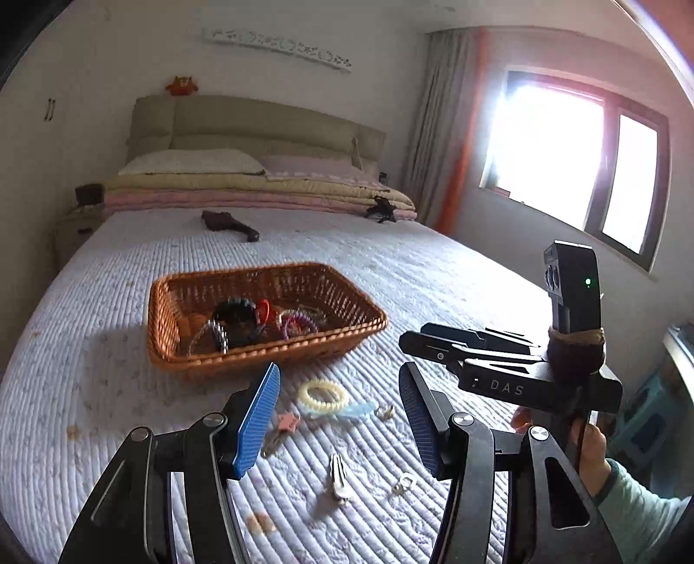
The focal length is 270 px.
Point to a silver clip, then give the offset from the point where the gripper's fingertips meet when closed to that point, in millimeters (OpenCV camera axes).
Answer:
(337, 477), offset (-3, 127, 70)

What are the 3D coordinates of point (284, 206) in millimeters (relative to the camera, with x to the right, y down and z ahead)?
(-265, -422, 1194)

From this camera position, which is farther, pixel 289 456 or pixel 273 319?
pixel 273 319

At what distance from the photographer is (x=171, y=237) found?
0.62m

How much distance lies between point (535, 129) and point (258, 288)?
7.417ft

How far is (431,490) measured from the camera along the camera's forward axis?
7.85 inches

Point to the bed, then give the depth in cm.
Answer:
(433, 277), 74.7 cm

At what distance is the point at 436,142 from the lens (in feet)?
6.50

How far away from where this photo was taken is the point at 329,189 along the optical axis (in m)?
1.31

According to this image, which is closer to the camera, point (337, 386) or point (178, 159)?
point (337, 386)

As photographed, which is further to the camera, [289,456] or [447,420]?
[289,456]

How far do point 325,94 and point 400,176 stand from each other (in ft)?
3.53

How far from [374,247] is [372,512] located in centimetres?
79.3

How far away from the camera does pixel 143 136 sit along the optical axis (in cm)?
105.7

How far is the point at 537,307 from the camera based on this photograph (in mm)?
753

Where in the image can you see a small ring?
(403,482)

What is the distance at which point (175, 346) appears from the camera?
26.9 centimetres

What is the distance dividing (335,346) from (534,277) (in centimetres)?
182.1

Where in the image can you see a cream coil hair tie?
(323, 394)

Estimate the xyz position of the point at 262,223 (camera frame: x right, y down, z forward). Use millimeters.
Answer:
(-276, -258, 892)

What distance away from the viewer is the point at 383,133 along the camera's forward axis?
1931 mm
